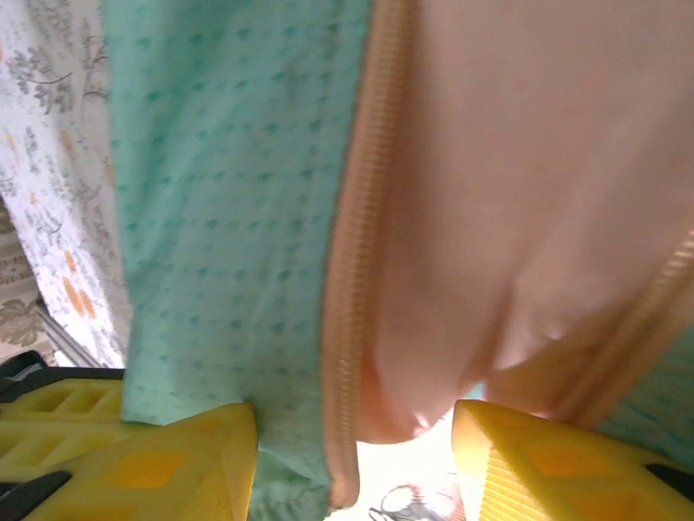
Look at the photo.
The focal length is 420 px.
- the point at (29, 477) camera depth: 3.8 inches
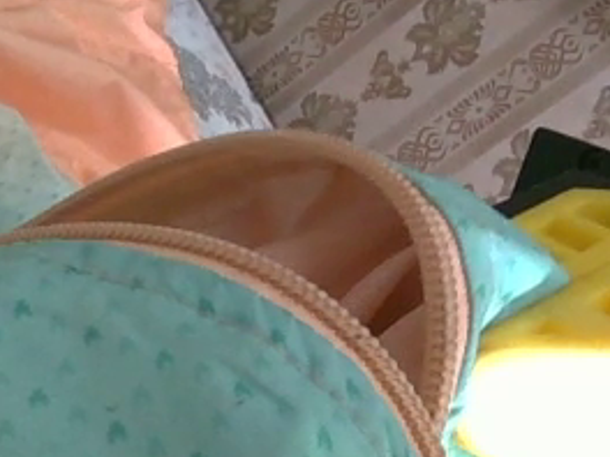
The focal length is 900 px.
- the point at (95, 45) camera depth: 20.0 inches
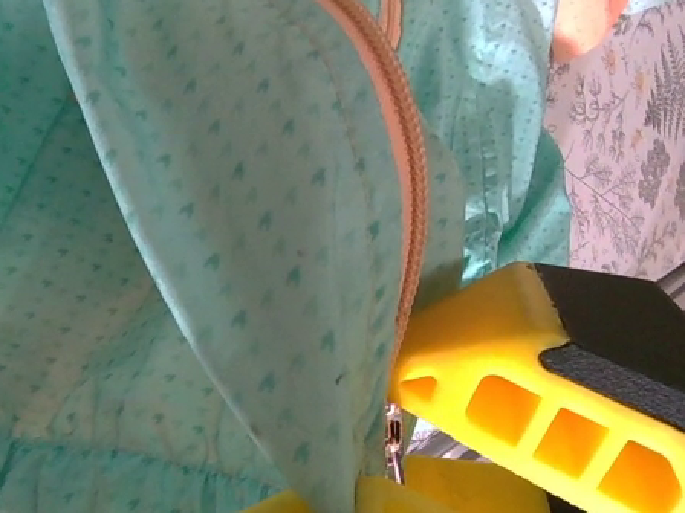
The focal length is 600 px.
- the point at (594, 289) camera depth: 4.4 inches
